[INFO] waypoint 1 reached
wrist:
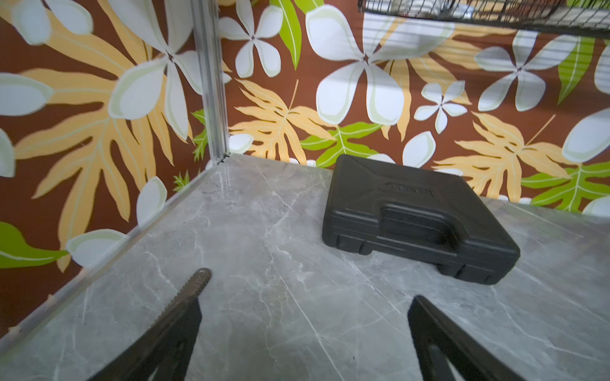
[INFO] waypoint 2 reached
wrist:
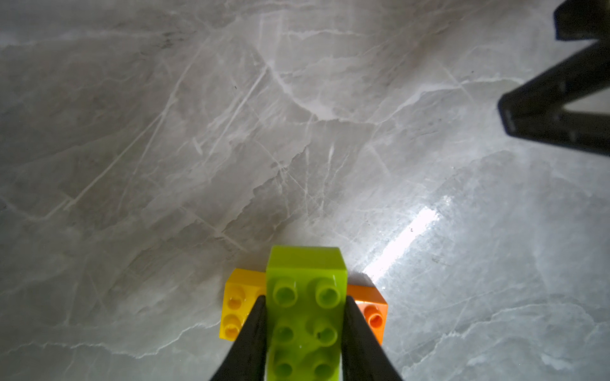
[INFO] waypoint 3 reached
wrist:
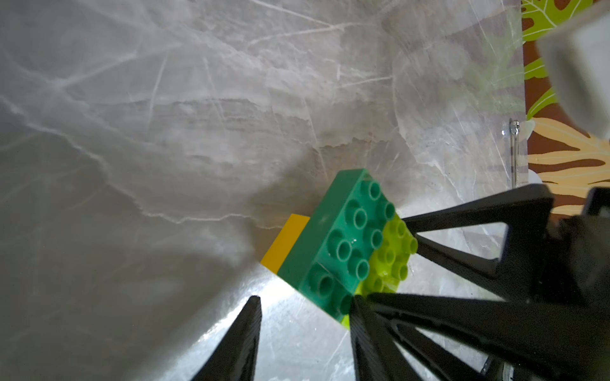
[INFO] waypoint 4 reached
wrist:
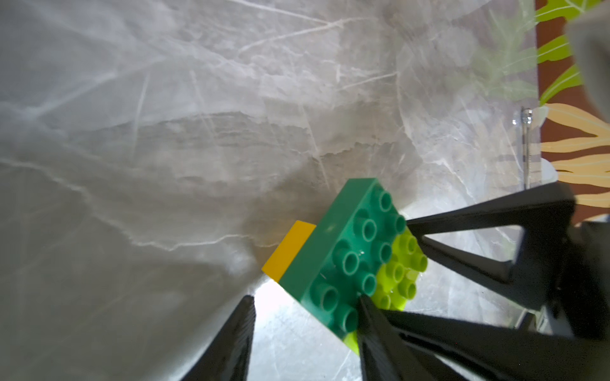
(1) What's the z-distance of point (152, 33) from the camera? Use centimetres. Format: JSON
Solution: {"answer_cm": 8.7}
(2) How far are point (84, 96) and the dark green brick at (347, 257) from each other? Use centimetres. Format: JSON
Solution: {"answer_cm": 11.2}
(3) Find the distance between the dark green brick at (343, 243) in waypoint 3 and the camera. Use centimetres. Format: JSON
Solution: {"answer_cm": 9.8}
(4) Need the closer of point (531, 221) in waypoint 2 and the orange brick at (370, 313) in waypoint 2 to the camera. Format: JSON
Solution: {"answer": "orange brick at (370, 313) in waypoint 2"}
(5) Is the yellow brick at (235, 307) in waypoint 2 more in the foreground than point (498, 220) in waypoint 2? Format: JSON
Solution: {"answer": true}
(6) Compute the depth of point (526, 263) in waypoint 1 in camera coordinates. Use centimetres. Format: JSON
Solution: {"answer_cm": 32.0}
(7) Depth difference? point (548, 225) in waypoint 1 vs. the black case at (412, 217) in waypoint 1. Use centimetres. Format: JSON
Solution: {"answer_cm": 11.1}
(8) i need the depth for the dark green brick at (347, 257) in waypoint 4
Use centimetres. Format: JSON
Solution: {"answer_cm": 8.8}
